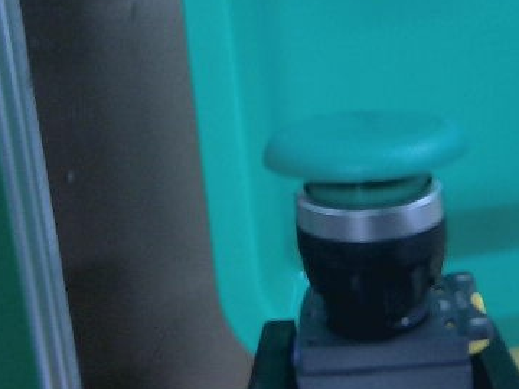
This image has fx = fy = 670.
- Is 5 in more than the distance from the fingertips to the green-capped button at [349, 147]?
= Yep.
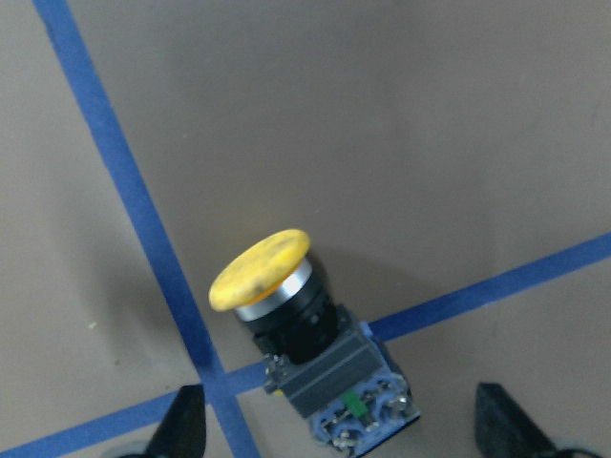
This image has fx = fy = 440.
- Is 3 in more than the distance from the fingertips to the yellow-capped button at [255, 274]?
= Yep.
